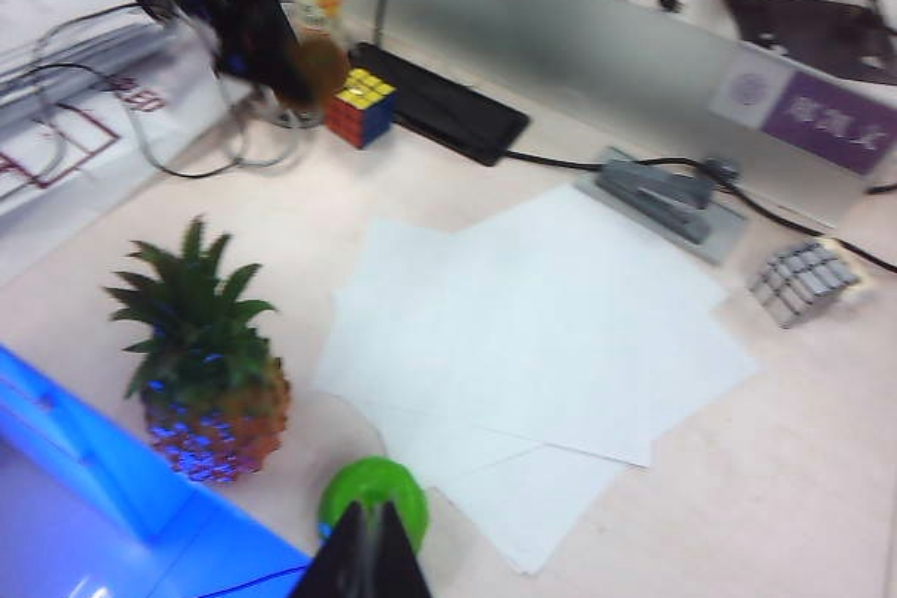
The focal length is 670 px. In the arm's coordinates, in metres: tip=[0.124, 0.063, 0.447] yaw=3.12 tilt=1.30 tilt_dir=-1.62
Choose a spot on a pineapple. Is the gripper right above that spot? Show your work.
Pineapple: at (210, 383)
Spot straight below the gripper: below the picture
Gap right in the picture ≈ -0.109 m
Gap up in the picture ≈ 0.191 m
Picture right, in the arm's axes = (cos(yaw), sin(yaw)) = (cos(3.12), sin(3.12)) = (-1.000, 0.022)
Picture up, in the arm's axes = (-sin(yaw), cos(yaw)) = (-0.022, -1.000)
Move = gap right × picture right + gap up × picture up = -0.109 × (-1.000, 0.022) + 0.191 × (-0.022, -1.000) = (0.105, -0.193) m
Target = tip + move = (0.124, 0.063) + (0.105, -0.193) = (0.229, -0.130) m
Length of the move = √(0.105² + (-0.193)²) = 0.220 m
Lined up (within 0.02 m)? 0.220 ≥ 0.02, so no
